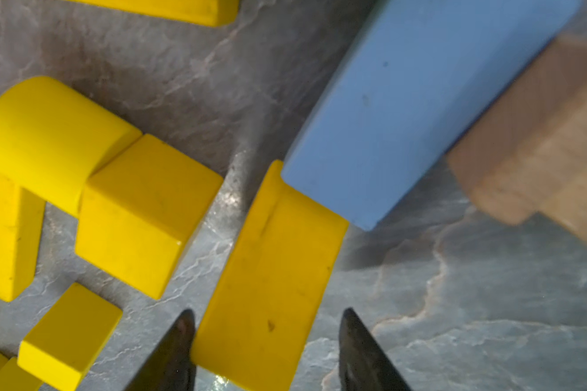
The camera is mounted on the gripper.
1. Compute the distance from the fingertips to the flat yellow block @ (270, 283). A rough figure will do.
0.03 metres
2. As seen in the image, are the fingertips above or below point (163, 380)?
above
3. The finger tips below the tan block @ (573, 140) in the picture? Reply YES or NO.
YES
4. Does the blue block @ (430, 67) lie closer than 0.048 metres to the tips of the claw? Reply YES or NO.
NO
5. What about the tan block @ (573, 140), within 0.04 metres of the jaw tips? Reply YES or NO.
NO
